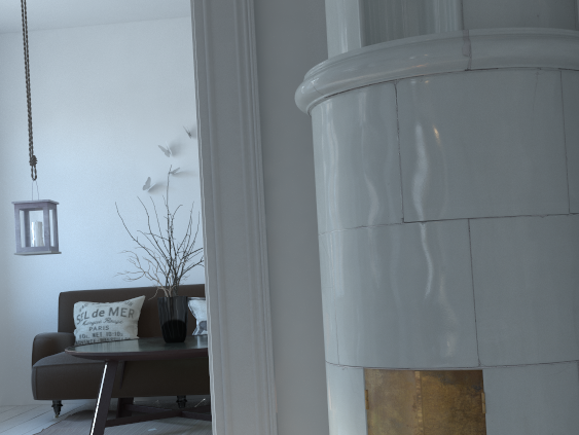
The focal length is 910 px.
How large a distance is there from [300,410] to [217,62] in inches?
40.2

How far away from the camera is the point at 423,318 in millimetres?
1972

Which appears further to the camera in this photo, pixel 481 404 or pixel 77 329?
pixel 77 329

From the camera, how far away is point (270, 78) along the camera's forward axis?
2.65 meters

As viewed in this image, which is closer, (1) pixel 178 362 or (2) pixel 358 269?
(2) pixel 358 269

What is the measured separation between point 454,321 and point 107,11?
5134 mm

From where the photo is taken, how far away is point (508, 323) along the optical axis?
194 centimetres

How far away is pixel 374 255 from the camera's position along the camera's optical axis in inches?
80.3

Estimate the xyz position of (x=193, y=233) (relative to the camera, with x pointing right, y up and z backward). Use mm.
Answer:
(-701, -121, -6653)

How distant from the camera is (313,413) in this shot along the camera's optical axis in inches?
102

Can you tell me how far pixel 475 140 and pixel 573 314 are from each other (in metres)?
0.43

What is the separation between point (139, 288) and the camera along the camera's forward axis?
6451 millimetres

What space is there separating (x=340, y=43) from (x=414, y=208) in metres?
0.49

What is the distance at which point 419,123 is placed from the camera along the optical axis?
1.99 metres

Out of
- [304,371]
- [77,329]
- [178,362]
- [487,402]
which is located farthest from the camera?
[77,329]

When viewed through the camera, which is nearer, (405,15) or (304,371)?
(405,15)

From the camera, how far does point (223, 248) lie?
8.44 ft

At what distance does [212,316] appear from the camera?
8.42 ft

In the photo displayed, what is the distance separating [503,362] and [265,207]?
2.98ft

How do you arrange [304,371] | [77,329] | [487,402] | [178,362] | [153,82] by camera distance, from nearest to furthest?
[487,402] → [304,371] → [178,362] → [77,329] → [153,82]

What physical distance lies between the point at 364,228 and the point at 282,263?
59 centimetres

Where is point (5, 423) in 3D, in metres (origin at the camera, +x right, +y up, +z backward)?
(-1.84, -1.33, -5.78)

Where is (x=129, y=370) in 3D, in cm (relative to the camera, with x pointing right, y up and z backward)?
(-100, -96, -563)
